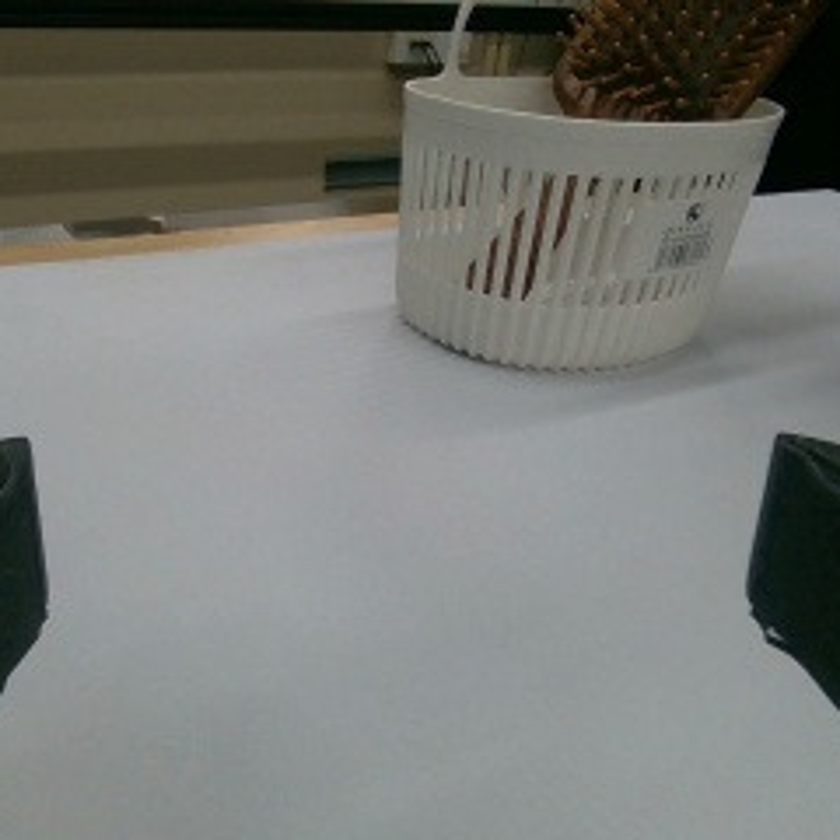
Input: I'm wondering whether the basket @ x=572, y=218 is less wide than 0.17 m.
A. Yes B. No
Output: A. Yes
